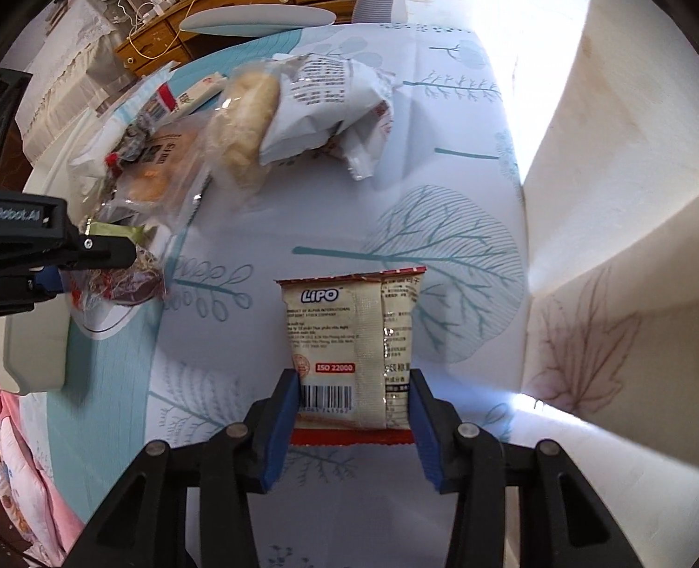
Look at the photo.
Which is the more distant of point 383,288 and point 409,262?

Looks like point 409,262.

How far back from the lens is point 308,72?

Roughly 0.141 m from the viewpoint.

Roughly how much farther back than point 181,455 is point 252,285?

Roughly 0.107 m farther from the camera.

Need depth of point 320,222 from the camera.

0.176 m, roughly.

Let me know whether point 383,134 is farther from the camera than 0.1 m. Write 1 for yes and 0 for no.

1

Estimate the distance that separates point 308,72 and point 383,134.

0.064 m or so.

